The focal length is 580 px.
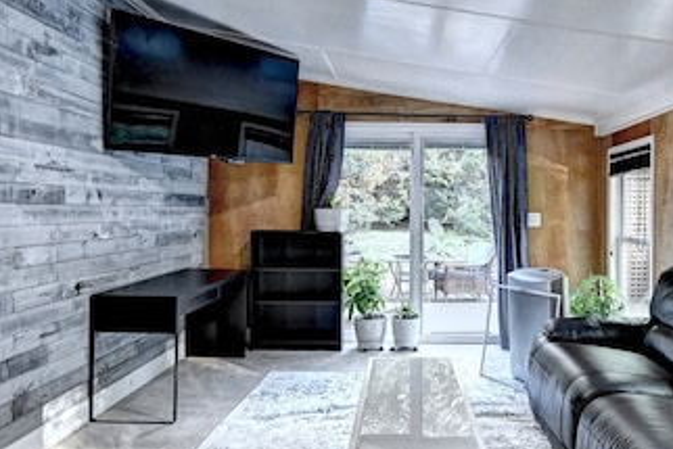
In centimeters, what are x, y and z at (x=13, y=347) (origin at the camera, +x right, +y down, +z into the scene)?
(-150, 58, 294)

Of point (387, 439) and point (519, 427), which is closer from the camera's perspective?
point (387, 439)

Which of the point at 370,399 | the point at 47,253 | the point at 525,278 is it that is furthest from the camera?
the point at 525,278

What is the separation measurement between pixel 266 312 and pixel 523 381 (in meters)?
2.37

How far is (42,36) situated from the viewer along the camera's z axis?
3.14 m

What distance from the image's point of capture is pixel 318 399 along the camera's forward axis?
12.6 ft

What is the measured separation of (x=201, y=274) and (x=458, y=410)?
2.74 meters

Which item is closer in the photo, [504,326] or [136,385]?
[136,385]

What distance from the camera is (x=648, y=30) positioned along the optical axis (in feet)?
9.16

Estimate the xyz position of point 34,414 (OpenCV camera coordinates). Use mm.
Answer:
(-1491, 951, 3115)

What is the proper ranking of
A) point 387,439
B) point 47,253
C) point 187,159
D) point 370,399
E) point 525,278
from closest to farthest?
point 387,439, point 370,399, point 47,253, point 525,278, point 187,159

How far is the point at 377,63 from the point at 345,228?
5.39ft

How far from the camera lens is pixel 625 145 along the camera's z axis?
4.67m

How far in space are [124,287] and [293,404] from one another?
4.34 ft

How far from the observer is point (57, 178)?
328 centimetres

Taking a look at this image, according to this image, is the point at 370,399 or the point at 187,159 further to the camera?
the point at 187,159

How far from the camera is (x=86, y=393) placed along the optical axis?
11.7 feet

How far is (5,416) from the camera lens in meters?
2.91

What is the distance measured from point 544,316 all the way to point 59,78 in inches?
133

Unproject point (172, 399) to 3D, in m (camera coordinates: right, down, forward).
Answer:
(-1.04, 1.14, 3.95)

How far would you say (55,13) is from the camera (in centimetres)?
323

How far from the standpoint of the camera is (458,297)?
5.48 m

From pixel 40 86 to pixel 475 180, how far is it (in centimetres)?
365
